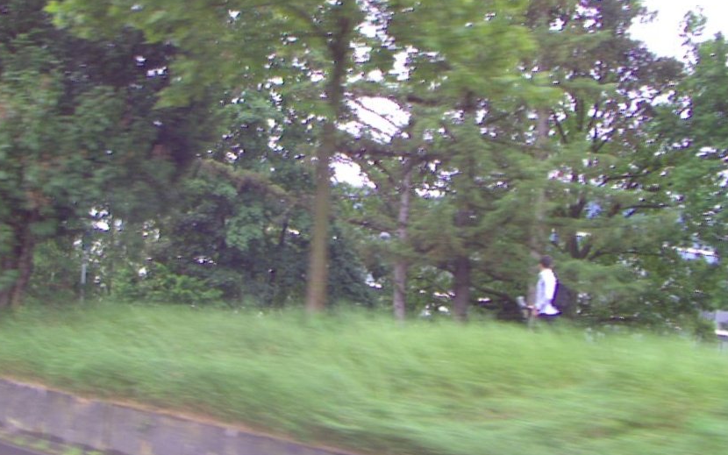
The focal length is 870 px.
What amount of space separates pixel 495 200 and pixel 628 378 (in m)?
16.0

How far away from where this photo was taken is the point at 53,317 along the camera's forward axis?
10.2 m

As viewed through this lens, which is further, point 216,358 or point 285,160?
point 285,160

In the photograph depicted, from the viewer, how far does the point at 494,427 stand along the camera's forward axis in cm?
672

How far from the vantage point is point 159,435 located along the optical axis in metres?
7.60

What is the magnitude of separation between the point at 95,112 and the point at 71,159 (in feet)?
2.17

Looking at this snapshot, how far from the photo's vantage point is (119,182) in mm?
10471

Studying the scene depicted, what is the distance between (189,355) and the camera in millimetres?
8220

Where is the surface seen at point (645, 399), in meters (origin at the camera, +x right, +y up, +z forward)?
(2.06, -1.25, 6.69)

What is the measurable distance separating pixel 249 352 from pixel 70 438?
6.47 ft

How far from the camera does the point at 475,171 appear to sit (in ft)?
68.1

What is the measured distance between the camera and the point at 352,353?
822 cm

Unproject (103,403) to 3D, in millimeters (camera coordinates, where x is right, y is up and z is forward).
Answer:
(-2511, -1619, 7959)

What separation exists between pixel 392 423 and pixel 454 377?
3.18 ft

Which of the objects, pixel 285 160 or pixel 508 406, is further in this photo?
pixel 285 160

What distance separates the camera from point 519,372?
294 inches

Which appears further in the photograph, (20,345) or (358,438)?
(20,345)

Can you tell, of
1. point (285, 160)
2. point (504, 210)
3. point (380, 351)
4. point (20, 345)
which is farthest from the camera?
point (285, 160)

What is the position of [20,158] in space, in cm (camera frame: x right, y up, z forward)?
(-424, 84, 1037)

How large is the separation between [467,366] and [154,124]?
7.67 m

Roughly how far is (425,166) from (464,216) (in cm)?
196

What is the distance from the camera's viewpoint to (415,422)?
6.92 meters

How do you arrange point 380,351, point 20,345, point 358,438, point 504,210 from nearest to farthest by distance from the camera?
point 358,438 < point 380,351 < point 20,345 < point 504,210
